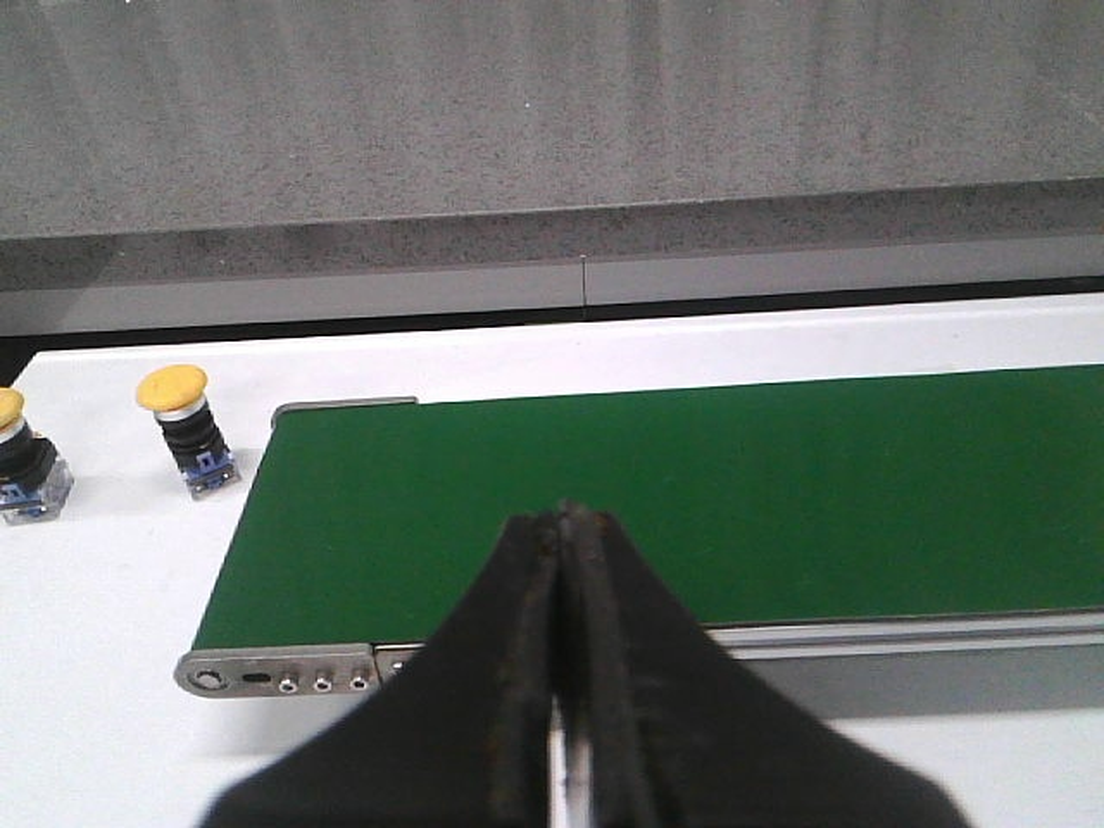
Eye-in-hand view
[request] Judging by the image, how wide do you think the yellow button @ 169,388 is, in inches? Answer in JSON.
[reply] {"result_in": 1.4}
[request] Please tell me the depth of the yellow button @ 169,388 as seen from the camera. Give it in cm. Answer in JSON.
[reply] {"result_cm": 47.3}
